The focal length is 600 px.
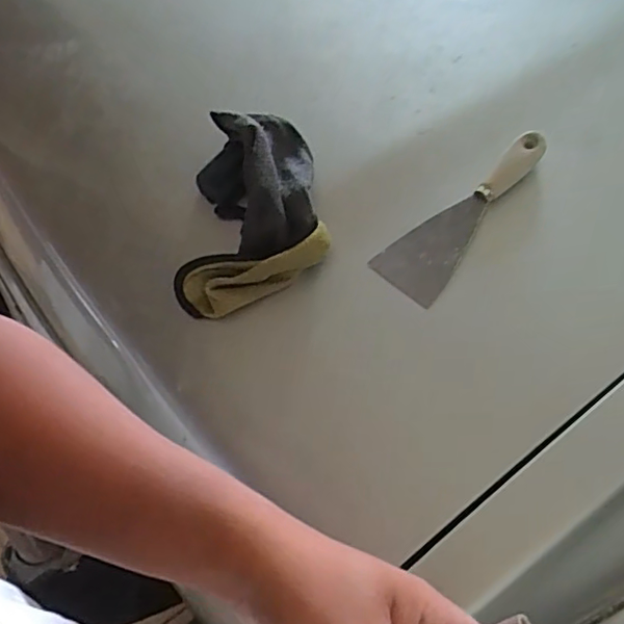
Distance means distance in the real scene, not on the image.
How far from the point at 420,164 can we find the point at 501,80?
0.134 meters

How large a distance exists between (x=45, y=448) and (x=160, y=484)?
6.0 centimetres

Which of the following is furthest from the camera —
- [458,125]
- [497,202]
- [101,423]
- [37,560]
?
[37,560]

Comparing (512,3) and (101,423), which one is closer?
(101,423)

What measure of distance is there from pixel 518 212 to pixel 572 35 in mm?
246

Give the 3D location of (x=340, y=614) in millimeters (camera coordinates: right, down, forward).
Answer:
(12, 132, 263)

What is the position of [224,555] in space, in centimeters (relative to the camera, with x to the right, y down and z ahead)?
(-4.2, 11.5, 28.5)

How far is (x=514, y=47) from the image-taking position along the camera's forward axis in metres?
0.632

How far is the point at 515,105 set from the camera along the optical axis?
1.983 ft

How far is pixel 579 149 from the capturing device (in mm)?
561

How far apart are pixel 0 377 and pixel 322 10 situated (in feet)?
2.270

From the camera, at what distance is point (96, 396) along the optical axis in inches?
12.74

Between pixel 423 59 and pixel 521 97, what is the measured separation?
4.22 inches

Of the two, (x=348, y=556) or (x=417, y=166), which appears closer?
(x=348, y=556)

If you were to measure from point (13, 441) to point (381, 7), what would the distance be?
2.286 feet

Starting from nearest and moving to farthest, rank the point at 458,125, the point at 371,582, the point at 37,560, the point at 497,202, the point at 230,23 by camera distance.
1. the point at 371,582
2. the point at 497,202
3. the point at 458,125
4. the point at 37,560
5. the point at 230,23

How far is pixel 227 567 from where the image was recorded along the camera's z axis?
284 mm

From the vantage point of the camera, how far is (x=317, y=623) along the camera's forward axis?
10.38 inches

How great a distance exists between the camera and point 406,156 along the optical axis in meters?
0.606

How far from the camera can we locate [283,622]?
0.269 m

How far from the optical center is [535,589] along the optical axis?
0.448m

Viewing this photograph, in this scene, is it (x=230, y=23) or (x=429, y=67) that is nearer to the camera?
(x=429, y=67)

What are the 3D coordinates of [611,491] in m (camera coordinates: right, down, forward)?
(0.217, 0.130, 0.437)
